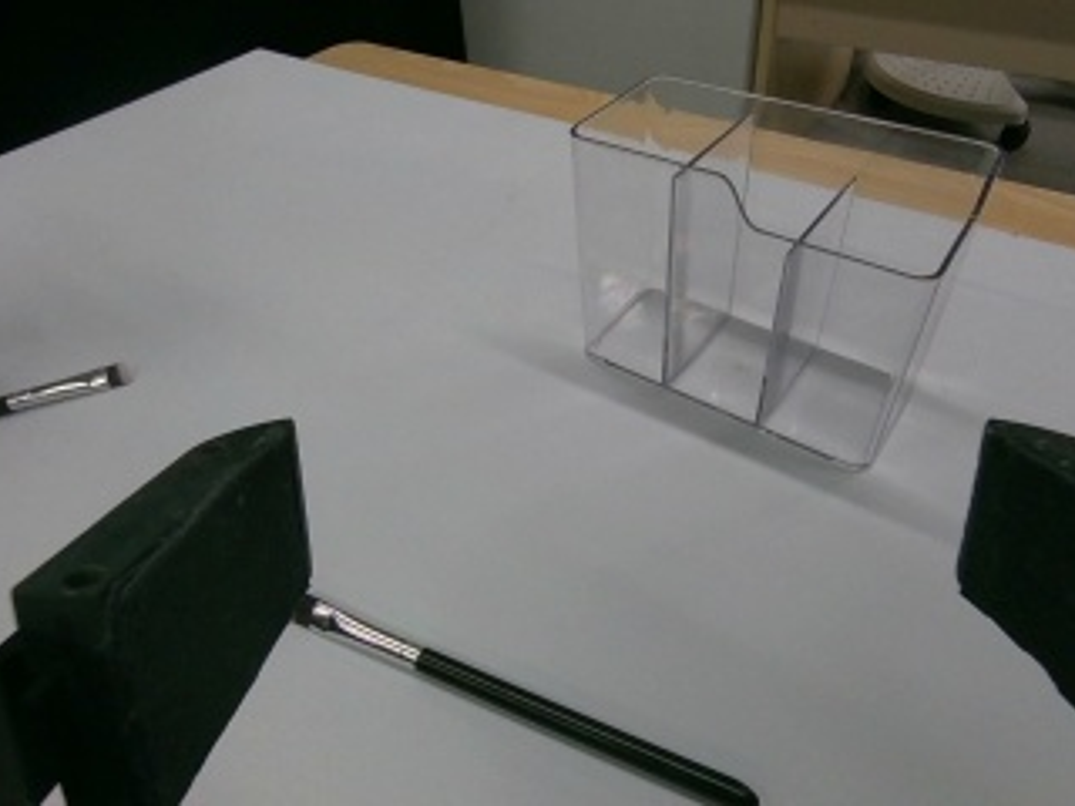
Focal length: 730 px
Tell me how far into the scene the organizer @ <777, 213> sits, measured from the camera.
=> Somewhere near 28.2 cm.
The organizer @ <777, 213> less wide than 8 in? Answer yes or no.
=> Yes.
